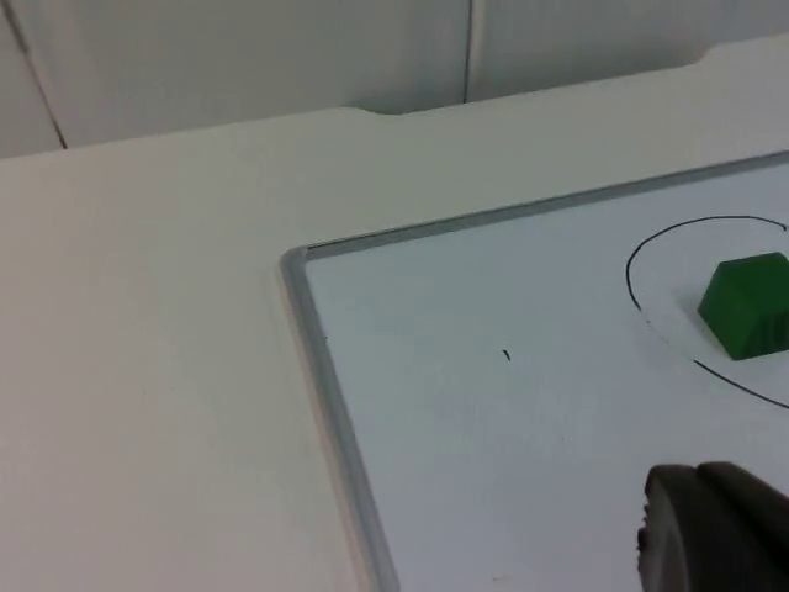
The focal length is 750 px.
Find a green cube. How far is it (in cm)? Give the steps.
Position in the image: (744, 307)
Edges: (744, 259), (744, 358)
Apparent size = 358 − 259 = 99 px
Real size ≈ 6.8 cm
Distance from the camera = focal length × real size ÷ apparent size = 750 × 6.8 ÷ 99 = 51.5 cm
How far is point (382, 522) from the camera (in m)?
0.45
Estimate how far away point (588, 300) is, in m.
0.57
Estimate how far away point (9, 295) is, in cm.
57.2
